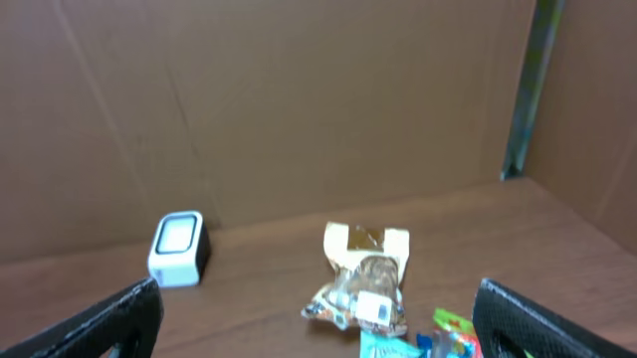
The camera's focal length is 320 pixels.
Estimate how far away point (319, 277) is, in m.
0.580
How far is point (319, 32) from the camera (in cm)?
57.0
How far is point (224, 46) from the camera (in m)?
0.566
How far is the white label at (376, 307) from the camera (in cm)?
45.7
